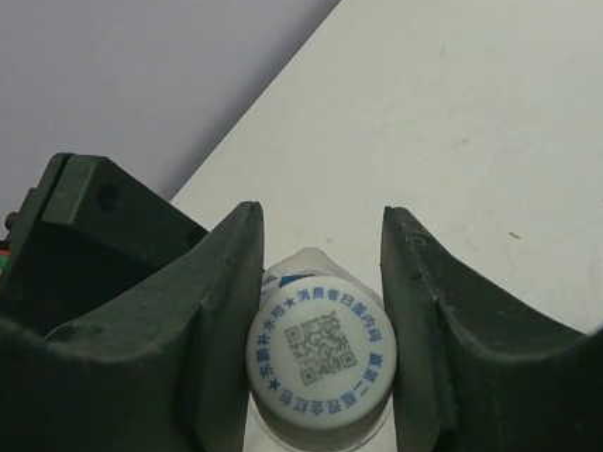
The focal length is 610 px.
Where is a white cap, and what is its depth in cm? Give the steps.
Pixel: (323, 338)
Opposite edges: (247, 365), (395, 365)
Span in pixels = 395 - 247 = 148 px
True span: about 2.6 cm
Distance from the camera = focal length * true span / span in pixels = 610 * 2.6 / 148 = 10.7 cm
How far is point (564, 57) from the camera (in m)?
0.677
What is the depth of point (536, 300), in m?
0.547
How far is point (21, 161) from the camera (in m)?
0.632
